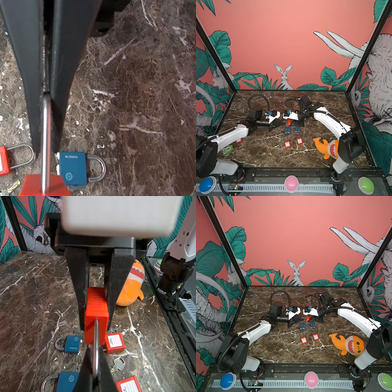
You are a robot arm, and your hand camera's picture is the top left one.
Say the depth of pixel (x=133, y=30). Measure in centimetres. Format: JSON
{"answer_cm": 39}

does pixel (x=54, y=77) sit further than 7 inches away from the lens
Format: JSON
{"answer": false}

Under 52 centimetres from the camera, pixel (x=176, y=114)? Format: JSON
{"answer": true}

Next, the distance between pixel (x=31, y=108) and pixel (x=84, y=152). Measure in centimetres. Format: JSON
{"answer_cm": 22}

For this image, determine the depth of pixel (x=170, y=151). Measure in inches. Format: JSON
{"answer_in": 13}

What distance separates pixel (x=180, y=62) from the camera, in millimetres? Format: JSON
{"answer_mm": 392}

